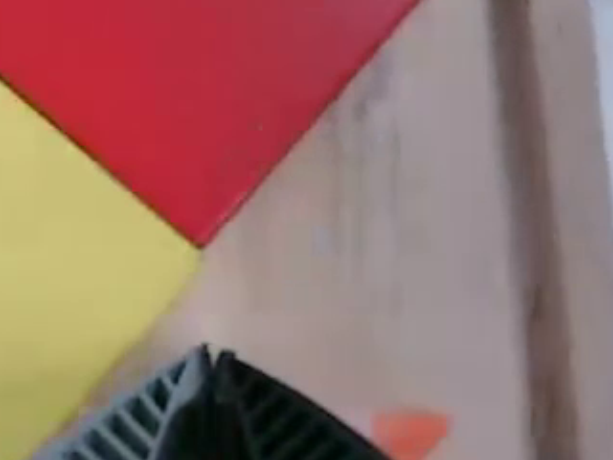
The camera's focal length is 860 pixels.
The red triangle at [169, 29] lies at roughly 127 mm from the camera.
From the look of it, the wooden tray at [569, 146] is 137 mm from the camera.
Between the red triangle at [169, 29] and the wooden tray at [569, 146], the distance is 64 mm.
The camera is separated from pixel [589, 211] by 137 mm.
In the real scene, pixel [259, 288] and pixel [251, 152] are separated by 21 mm, point to point.
The camera is separated from pixel [259, 288] by 132 mm.
